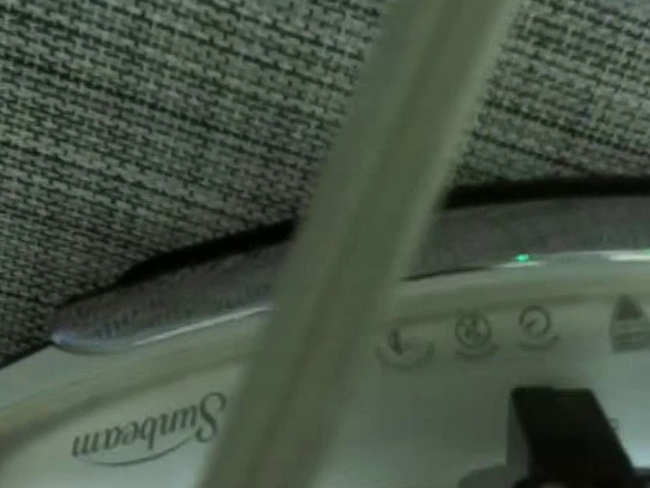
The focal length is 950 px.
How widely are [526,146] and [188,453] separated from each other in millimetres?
91

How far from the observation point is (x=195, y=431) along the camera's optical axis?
0.177 meters

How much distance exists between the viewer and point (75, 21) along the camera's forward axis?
0.610 ft

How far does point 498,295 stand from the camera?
0.172 meters

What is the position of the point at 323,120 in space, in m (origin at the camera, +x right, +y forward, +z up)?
(0.000, 0.195, 0.025)

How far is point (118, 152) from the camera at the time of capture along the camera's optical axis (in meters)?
0.197

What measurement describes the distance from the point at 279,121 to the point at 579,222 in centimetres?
6.3

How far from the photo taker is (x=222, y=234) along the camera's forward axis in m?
0.205

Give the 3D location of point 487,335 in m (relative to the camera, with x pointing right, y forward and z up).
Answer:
(0.030, 0.173, -0.017)

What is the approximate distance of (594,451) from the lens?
138 millimetres

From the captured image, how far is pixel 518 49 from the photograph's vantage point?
188mm

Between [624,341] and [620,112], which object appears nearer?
[624,341]

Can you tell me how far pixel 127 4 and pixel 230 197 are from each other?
0.042 meters

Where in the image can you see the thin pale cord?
(360, 247)

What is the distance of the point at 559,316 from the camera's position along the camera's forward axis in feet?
0.565

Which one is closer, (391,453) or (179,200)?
(391,453)

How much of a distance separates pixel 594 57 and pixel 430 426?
0.260 feet

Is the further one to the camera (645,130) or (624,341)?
(645,130)
